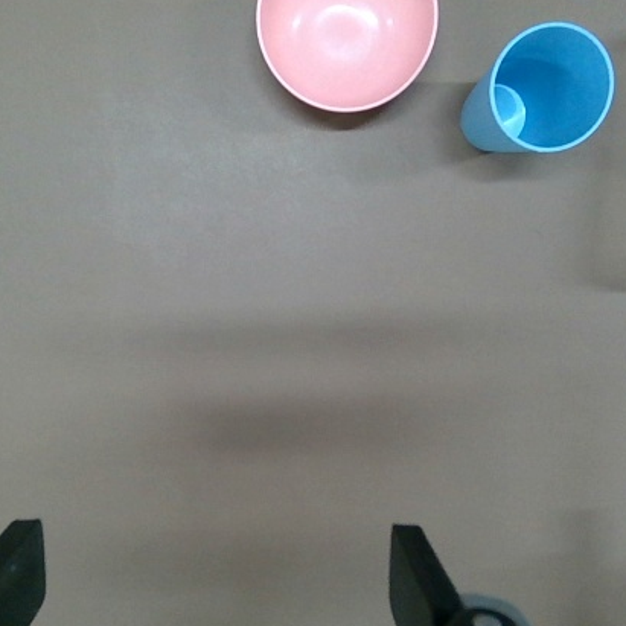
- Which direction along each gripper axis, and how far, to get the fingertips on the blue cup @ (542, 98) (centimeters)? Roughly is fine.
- It's 24 cm right, 20 cm up and 32 cm forward.
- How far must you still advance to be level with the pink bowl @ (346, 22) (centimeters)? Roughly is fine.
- Something like 34 cm.
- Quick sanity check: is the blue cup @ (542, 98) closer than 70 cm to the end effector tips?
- Yes.
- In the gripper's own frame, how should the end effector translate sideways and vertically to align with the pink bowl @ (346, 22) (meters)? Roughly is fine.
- Move 0.08 m right and 0.26 m up.
